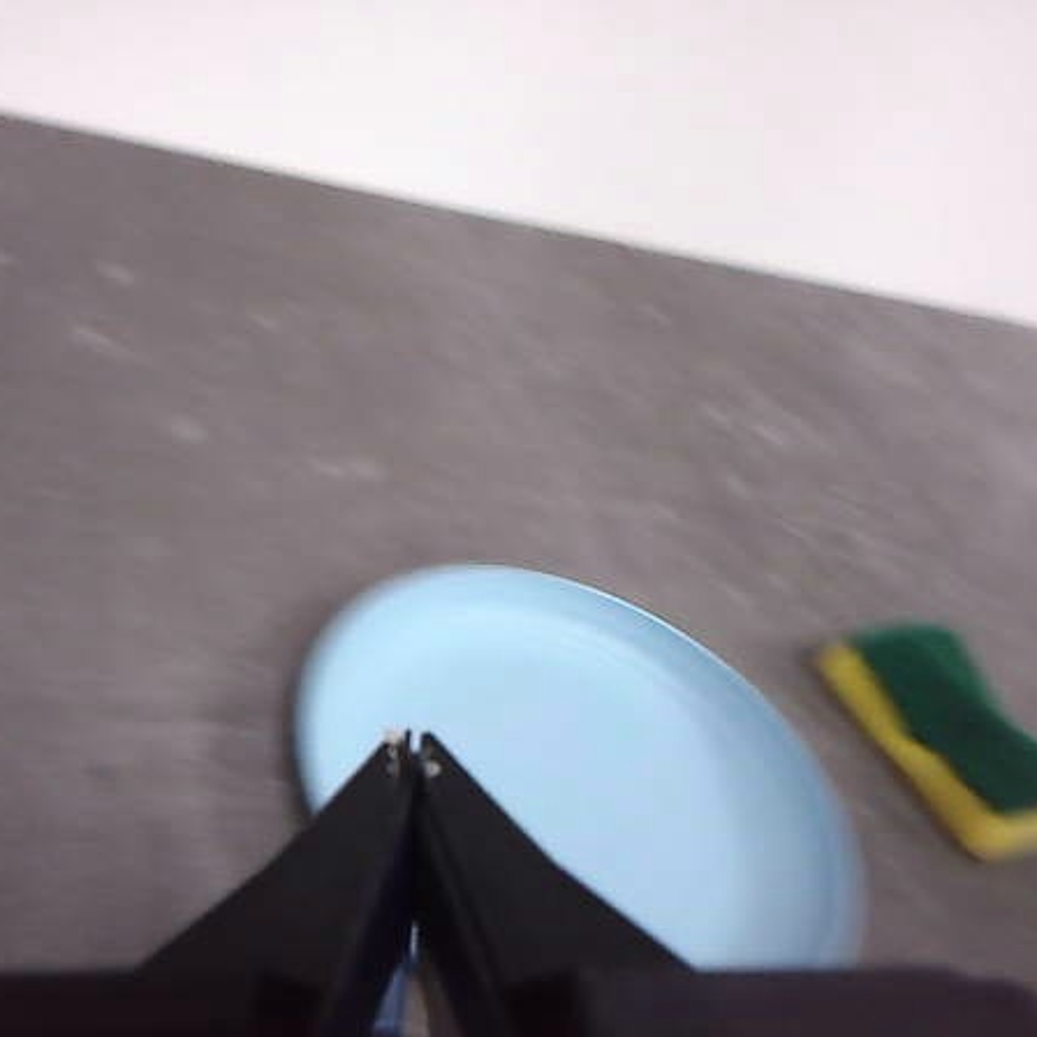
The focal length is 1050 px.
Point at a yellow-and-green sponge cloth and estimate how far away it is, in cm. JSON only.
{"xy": [1003, 792], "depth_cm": 43.4}
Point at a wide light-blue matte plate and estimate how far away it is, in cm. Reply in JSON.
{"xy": [616, 739], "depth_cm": 40.6}
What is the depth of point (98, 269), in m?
0.561
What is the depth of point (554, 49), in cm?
74.6
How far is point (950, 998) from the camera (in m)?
0.056
